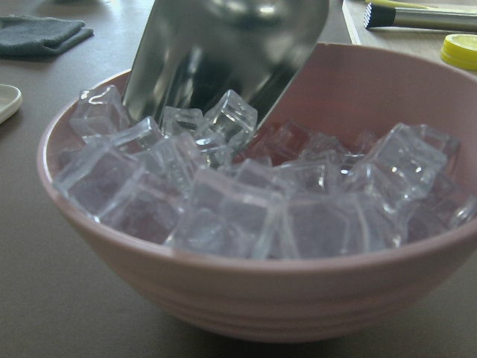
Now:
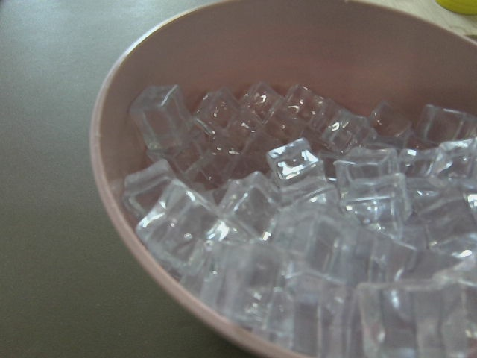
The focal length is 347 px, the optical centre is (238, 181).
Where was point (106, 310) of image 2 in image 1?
[55, 287]
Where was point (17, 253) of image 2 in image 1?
[1, 234]
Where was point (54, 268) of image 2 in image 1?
[25, 248]
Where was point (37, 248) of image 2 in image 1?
[18, 232]
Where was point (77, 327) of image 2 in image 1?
[25, 298]
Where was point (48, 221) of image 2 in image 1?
[35, 213]
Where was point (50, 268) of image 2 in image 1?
[22, 248]
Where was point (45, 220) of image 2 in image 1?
[33, 211]
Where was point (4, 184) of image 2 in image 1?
[11, 182]
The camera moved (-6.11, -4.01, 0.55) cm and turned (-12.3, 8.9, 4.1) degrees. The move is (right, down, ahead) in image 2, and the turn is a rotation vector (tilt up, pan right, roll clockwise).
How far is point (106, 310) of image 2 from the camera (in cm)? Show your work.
Same point in image 1: (55, 287)
Lens distortion: small
Corrected for the turn = (55, 287) rotated by (12.3, -8.9, -4.1) degrees = (-3, 231)
Parallax in x = -3 − 106 = -109 px
Pixels from centre = -3 − 238 = -241 px
Depth = (focal length × move right − pixels from centre × move ahead) ÷ parallax = (347 × (-6.11) − (-241) × 0.55) ÷ (-109) = (-2120.17 − (-132.55)) ÷ (-109) = -1987.62 ÷ (-109) = 18.2 cm
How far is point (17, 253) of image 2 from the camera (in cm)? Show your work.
Same point in image 1: (1, 234)
Lens distortion: small
Corrected for the turn = (1, 234) rotated by (12.3, -8.9, -4.1) degrees = (-81, 182)
Parallax in x = -81 − 17 = -98 px
Pixels from centre = -81 − 238 = -319 px
Depth = (focal length × move right − pixels from centre × move ahead) ÷ parallax = (347 × (-6.11) − (-319) × 0.55) ÷ (-98) = (-2120.17 − (-175.45)) ÷ (-98) = -1944.72 ÷ (-98) = 19.8 cm
